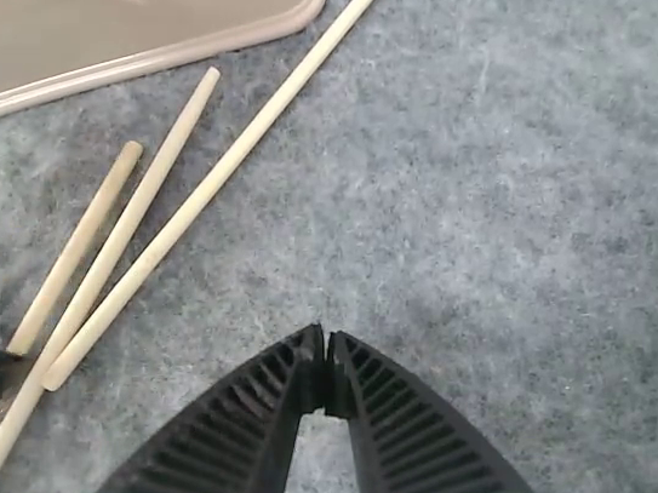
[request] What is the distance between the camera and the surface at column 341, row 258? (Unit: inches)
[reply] 6.4 inches
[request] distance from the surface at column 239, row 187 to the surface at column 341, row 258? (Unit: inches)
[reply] 1.7 inches
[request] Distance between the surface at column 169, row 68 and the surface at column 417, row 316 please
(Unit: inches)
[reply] 5.0 inches
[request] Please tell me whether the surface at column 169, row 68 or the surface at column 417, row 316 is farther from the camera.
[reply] the surface at column 169, row 68
